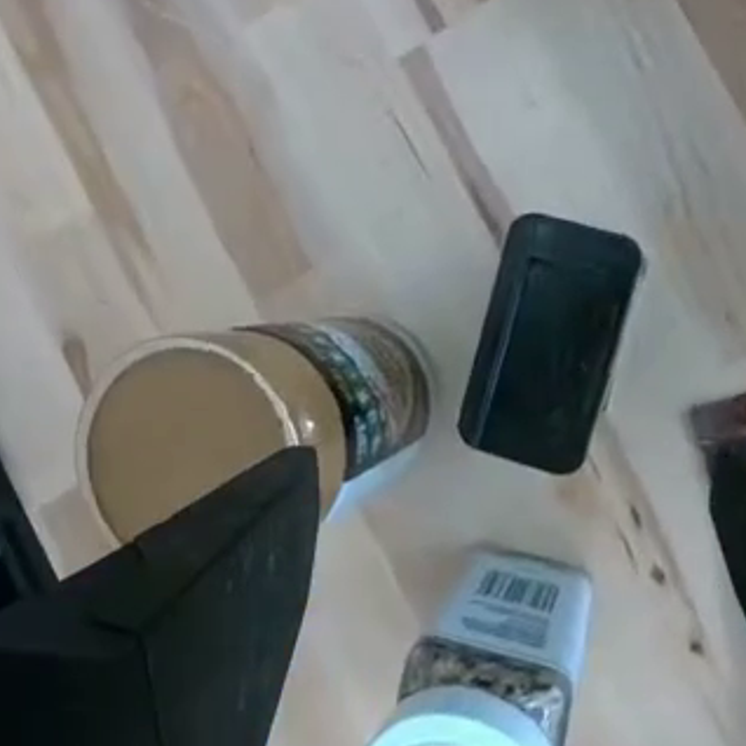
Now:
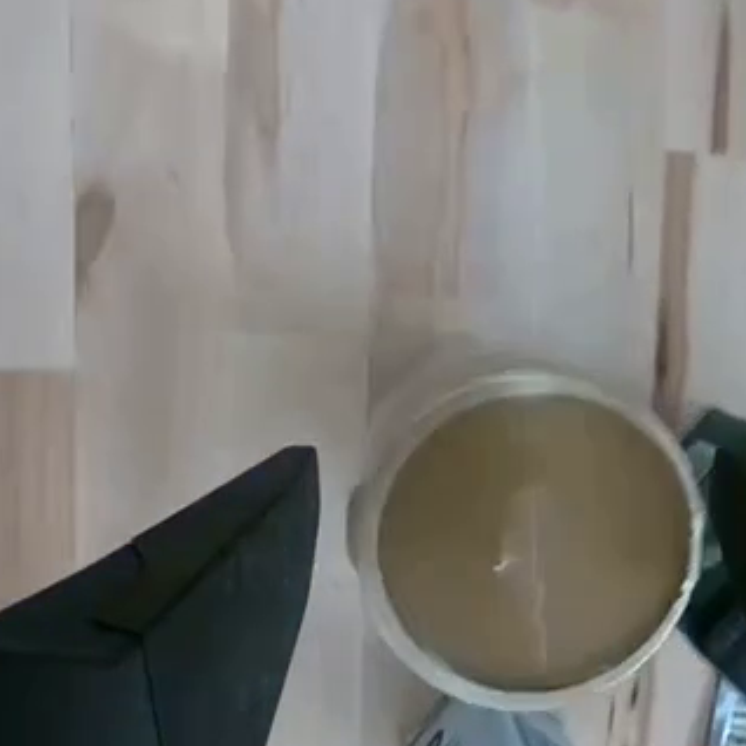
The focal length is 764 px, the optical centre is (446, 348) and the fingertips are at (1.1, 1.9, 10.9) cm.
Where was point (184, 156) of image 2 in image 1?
[101, 284]
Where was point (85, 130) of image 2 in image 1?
[44, 305]
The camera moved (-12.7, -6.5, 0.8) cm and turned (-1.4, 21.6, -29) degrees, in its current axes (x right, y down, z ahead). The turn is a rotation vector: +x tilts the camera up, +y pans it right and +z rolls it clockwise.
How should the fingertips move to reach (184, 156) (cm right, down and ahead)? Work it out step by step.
Match in image 1: (101, 284)
Lens distortion: small
Corrected for the turn = (101, 284) rotated by (1.4, -21.6, 29) degrees = (-216, -46)
Parallax in x = -216 - 184 = -400 px
Pixels from centre = -216 - 446 = -662 px
Depth = (focal length * move right - pixels from centre * move ahead) / parallax = (764 * (-12.7) - (-662) * 0.8) / (-400) = (-9702.8 - (-529.6)) / (-400) = -9173.2 / (-400) = 22.9 cm
Right of the camera = (x - centre x) * depth / focal length = (184 - 446) * 22.9 / 764 = -7.9 cm
Down from the camera = (y - centre y) * depth / focal length = (156 - 348) * 22.9 / 764 = -5.8 cm
Offset = (right, down, depth) - fingertips = (-7.9, -5.8, 22.9) - (1.1, 1.9, 10.9) = (-9.0, -7.7, 12.0) cm
Would closing now pinch that exact spot? no
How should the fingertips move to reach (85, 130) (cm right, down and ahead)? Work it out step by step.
Match in image 1: (44, 305)
Lens distortion: small
Corrected for the turn = (44, 305) rotated by (1.4, -21.6, 29) degrees = (-316, -73)
Parallax in x = -316 - 85 = -401 px
Pixels from centre = -316 - 446 = -762 px
Depth = (focal length * move right - pixels from centre * move ahead) / parallax = (764 * (-12.7) - (-762) * 0.8) / (-401) = (-9702.8 - (-609.6)) / (-401) = -9093.2 / (-401) = 22.7 cm
Right of the camera = (x - centre x) * depth / focal length = (85 - 446) * 22.7 / 764 = -10.7 cm
Down from the camera = (y - centre y) * depth / focal length = (130 - 348) * 22.7 / 764 = -6.5 cm
Offset = (right, down, depth) - fingertips = (-10.7, -6.5, 22.7) - (1.1, 1.9, 10.9) = (-11.8, -8.4, 11.8) cm
Would closing now pinch that exact spot? no
